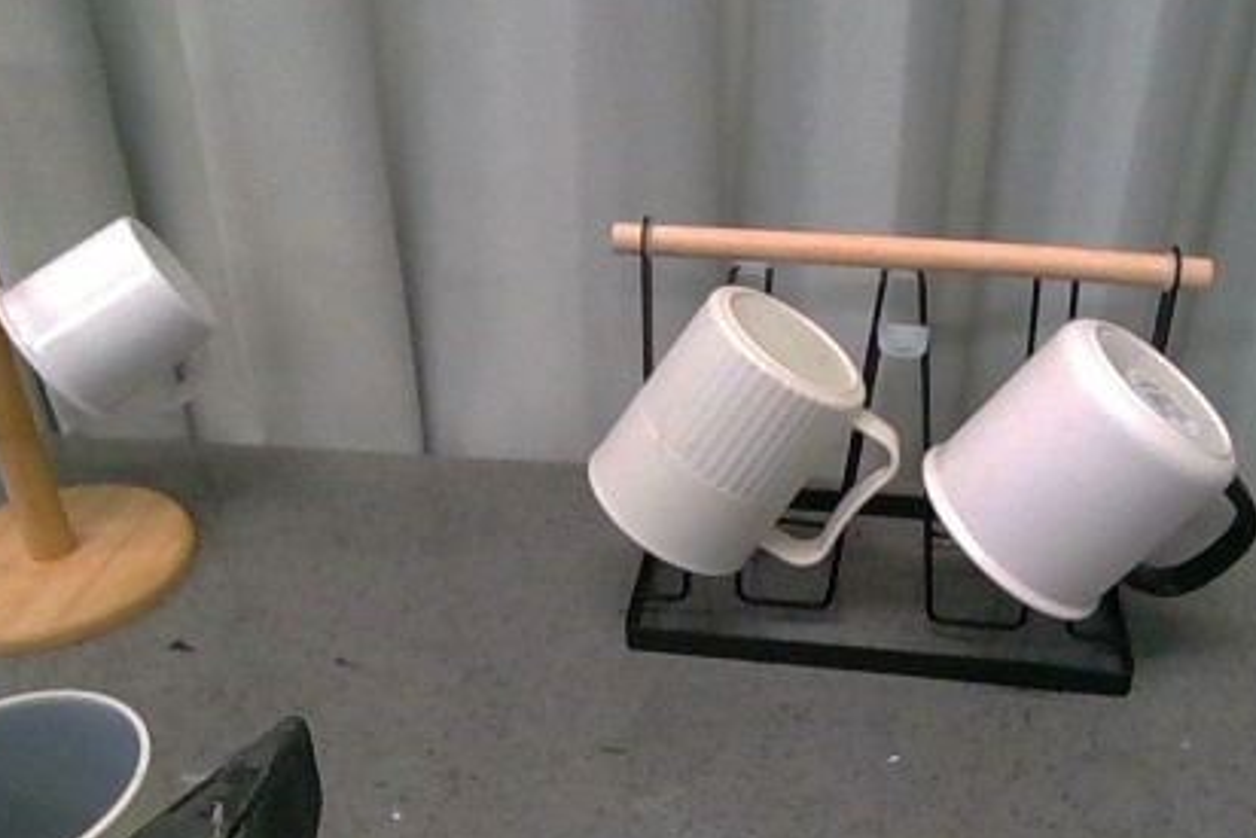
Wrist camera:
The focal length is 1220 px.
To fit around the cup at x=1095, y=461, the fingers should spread 4.3 inches.
